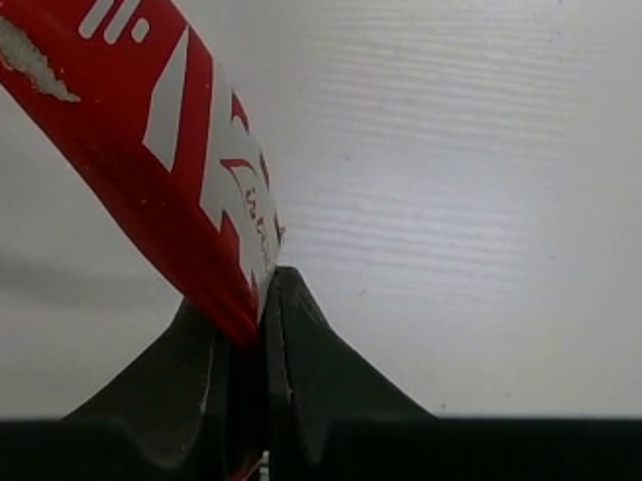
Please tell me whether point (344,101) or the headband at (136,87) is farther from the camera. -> point (344,101)
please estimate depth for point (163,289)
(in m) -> around 0.326 metres
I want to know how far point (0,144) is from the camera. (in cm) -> around 29.8 centimetres
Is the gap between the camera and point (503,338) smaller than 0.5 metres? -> yes
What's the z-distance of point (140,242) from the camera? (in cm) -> around 9.9 centimetres
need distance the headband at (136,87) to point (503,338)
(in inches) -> around 10.9 inches
